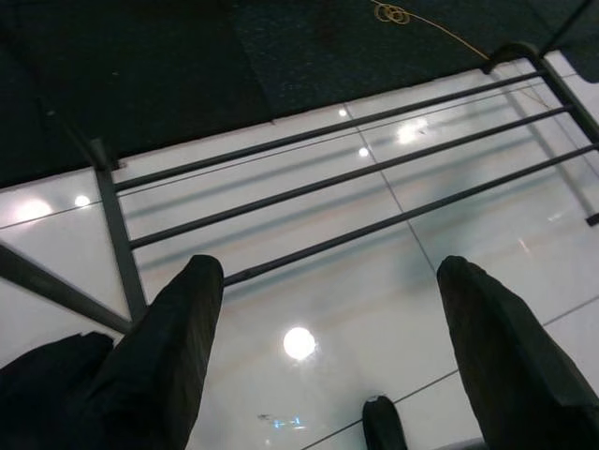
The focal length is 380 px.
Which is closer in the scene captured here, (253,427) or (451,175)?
(253,427)

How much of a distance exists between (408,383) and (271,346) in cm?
23.8

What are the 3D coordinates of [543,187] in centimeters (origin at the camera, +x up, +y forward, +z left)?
(8.7, 84.3, -53.6)

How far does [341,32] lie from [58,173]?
2.232ft

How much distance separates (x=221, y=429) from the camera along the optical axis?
0.57 meters

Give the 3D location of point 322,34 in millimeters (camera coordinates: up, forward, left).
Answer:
(449, 884, -43)

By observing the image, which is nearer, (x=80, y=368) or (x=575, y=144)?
(x=80, y=368)

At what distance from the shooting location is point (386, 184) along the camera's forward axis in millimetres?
777

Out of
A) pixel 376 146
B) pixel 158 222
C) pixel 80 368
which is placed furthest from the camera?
pixel 376 146

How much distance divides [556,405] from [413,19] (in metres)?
1.06

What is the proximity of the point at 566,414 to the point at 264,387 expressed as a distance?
0.60 m

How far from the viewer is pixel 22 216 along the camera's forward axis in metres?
0.64

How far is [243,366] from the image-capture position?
1.996 feet

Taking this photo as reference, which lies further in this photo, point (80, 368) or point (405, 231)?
point (405, 231)

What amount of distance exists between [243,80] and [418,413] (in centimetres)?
72.1

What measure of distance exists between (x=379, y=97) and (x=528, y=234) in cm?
43.6

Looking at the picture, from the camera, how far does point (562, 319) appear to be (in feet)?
2.40

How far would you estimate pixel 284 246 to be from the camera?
69.3 cm

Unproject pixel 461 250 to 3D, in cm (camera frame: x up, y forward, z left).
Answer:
(-5.0, 74.6, -31.2)

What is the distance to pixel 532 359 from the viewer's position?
2.60 inches

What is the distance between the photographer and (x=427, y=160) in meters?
0.82

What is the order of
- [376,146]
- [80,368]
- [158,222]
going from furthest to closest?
[376,146]
[158,222]
[80,368]

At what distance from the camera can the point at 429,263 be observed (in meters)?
0.72
